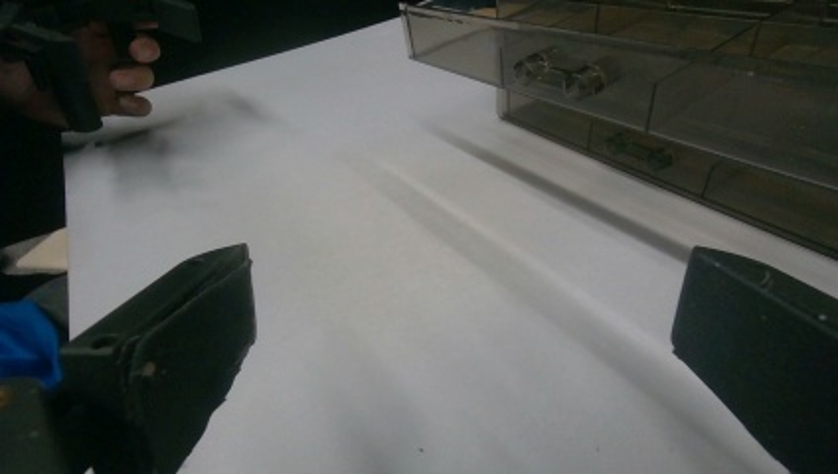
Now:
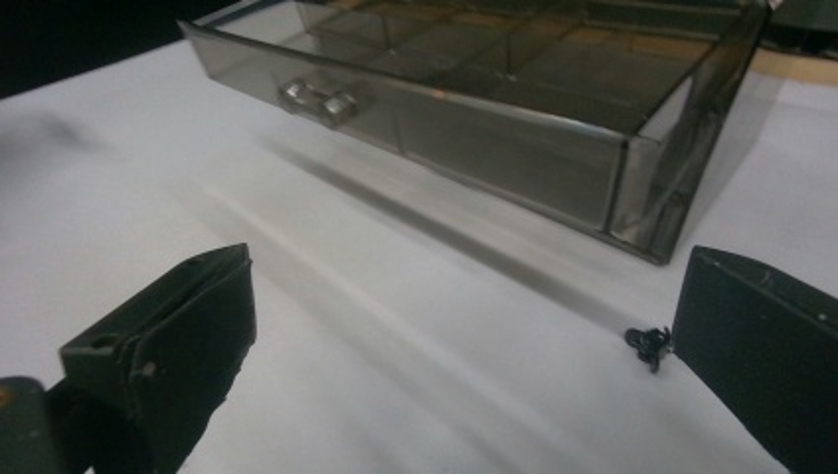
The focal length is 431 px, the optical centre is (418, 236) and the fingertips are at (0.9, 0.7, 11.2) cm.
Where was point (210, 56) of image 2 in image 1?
[420, 35]
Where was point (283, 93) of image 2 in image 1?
[520, 66]
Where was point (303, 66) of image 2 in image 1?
[544, 41]
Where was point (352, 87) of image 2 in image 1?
[598, 63]
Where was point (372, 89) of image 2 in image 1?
[619, 66]
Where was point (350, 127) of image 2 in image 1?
[589, 103]
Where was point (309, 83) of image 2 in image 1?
[545, 59]
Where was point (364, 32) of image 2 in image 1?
[567, 24]
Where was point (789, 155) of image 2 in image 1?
out of view
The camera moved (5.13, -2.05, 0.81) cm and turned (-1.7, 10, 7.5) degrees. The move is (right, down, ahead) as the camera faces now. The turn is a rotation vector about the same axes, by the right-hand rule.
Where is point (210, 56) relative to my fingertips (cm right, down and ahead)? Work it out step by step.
In image 1: (420, 35)
Lens distortion: small
Without the rotation = (420, 35) rotated by (1.7, -10, -7.5) degrees = (315, 21)
Shift in x = 315 − 210 = 105 px
Pixels from centre = 315 − 418 = -103 px
Depth = (focal length × move right − pixels from centre × move ahead) ÷ shift = (431 × 5.13 − (-103) × 0.81) ÷ 105 = (2211.03 − (-83.43)) ÷ 105 = 2294.46 ÷ 105 = 21.9 cm
Right of the camera = (x − centre x) × depth ÷ focal length = (210 − 418) × 21.9 ÷ 431 = -10.6 cm
Down from the camera = (y − centre y) × depth ÷ focal length = (56 − 236) × 21.9 ÷ 431 = -9.1 cm
Offset = (right, down, depth) − fingertips = (-10.6, -9.1, 21.9) − (0.9, 0.7, 11.2) = (-11.5, -9.8, 10.7) cm
Would the fingertips close on that exact spot? no
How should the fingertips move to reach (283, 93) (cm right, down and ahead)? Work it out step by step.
In image 1: (520, 66)
Lens distortion: small
Without the rotation = (520, 66) rotated by (1.7, -10, -7.5) degrees = (420, 48)
Shift in x = 420 − 283 = 137 px
Pixels from centre = 420 − 418 = 2 px
Depth = (focal length × move right − pixels from centre × move ahead) ÷ shift = (431 × 5.13 − 2 × 0.81) ÷ 137 = (2211.03 − 1.62) ÷ 137 = 2209.41 ÷ 137 = 16.1 cm
Right of the camera = (x − centre x) × depth ÷ focal length = (283 − 418) × 16.1 ÷ 431 = -5.0 cm
Down from the camera = (y − centre y) × depth ÷ focal length = (93 − 236) × 16.1 ÷ 431 = -5.3 cm
Offset = (right, down, depth) − fingertips = (-5.0, -5.3, 16.1) − (0.9, 0.7, 11.2) = (-5.9, -6.0, 4.9) cm
Would the fingertips close on that exact spot? no
